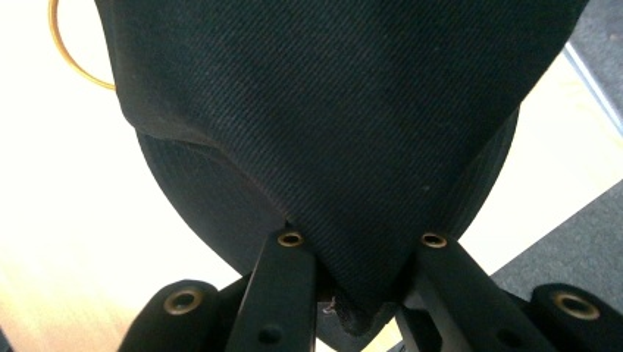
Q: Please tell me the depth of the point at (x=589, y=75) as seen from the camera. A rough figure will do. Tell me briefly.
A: The range from the camera to the point at (x=589, y=75) is 42in.
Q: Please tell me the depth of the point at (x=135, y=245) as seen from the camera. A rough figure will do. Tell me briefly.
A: The range from the camera to the point at (x=135, y=245) is 12in.
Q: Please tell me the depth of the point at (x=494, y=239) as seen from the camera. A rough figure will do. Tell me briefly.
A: The range from the camera to the point at (x=494, y=239) is 12in.
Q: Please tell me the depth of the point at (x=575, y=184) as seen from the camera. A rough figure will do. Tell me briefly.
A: The range from the camera to the point at (x=575, y=184) is 13in.
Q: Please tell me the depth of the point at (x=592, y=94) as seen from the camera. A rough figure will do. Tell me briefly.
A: The range from the camera to the point at (x=592, y=94) is 13in.
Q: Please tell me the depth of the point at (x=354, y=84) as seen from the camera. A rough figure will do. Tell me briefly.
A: The range from the camera to the point at (x=354, y=84) is 3in.
